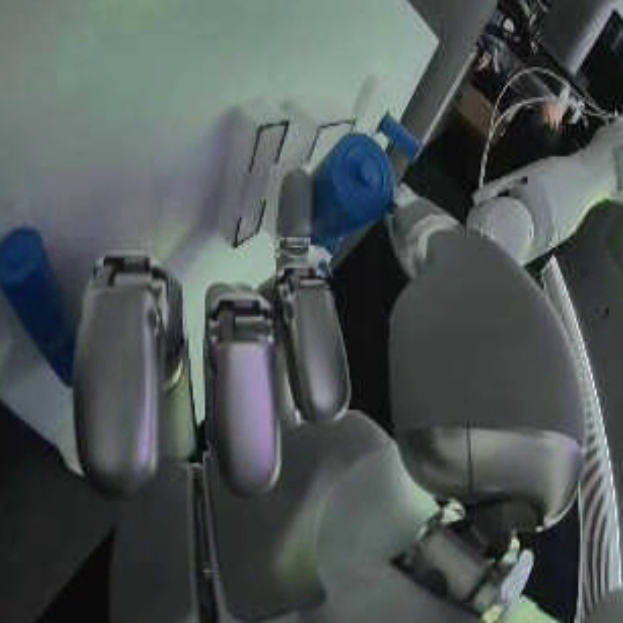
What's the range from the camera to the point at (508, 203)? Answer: Roughly 295 mm from the viewpoint.
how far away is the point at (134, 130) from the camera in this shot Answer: The depth is 64 mm.
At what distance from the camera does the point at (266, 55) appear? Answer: The depth is 84 mm.
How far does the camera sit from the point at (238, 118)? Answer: 95 mm or so.
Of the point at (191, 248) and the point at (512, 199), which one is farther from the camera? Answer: The point at (512, 199) is more distant.
